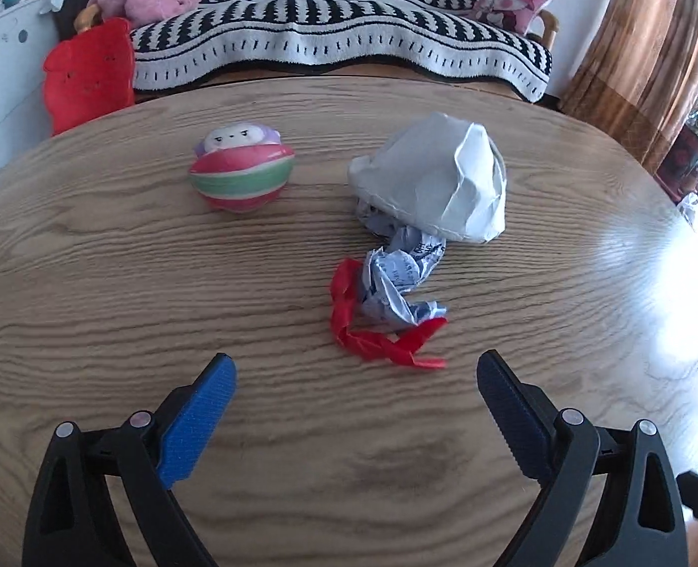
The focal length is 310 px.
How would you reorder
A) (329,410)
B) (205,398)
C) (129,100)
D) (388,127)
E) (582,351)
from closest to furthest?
(205,398), (329,410), (582,351), (388,127), (129,100)

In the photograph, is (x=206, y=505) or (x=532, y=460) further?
(x=206, y=505)

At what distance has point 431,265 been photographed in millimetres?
147

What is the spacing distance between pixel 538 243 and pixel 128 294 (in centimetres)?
26.0

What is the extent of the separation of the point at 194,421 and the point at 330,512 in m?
0.065

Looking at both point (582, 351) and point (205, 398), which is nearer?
point (205, 398)

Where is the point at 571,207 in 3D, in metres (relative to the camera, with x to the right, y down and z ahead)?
(0.198, -0.065, 0.215)

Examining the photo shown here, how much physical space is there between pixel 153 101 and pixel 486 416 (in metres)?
0.431

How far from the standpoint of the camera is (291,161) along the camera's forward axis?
164 millimetres

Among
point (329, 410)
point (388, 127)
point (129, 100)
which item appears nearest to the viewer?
point (329, 410)

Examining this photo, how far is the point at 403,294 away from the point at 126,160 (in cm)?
25.4

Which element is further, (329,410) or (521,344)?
(521,344)

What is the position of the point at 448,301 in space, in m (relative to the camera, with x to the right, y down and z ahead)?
(0.051, 0.009, 0.154)

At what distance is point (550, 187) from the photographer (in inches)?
8.94

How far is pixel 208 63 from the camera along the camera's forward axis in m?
0.620

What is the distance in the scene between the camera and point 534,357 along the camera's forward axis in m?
0.139

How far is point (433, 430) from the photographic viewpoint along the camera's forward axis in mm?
118

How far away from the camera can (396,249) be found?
0.144 metres

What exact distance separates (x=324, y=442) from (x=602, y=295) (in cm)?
20.6

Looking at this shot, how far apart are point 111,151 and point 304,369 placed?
0.277m

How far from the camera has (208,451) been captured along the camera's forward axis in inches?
4.13

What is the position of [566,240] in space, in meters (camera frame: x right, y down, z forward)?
(0.166, -0.031, 0.191)

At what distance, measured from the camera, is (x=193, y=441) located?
0.245 feet
